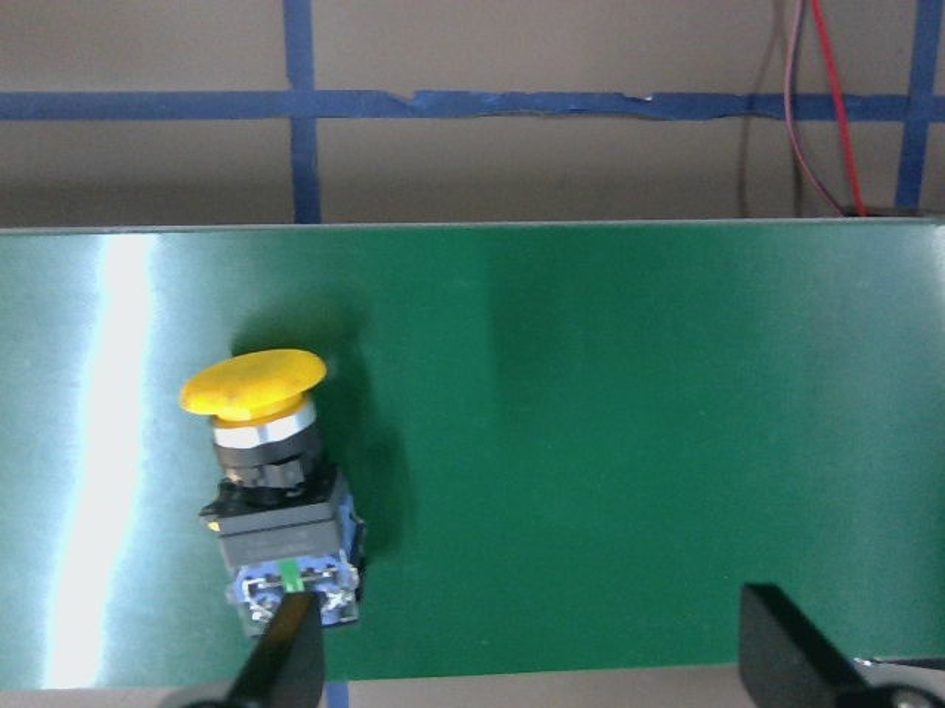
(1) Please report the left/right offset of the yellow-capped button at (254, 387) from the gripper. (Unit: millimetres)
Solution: Left by 72 millimetres.
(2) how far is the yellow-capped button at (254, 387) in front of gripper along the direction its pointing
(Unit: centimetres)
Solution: 3.2 centimetres.
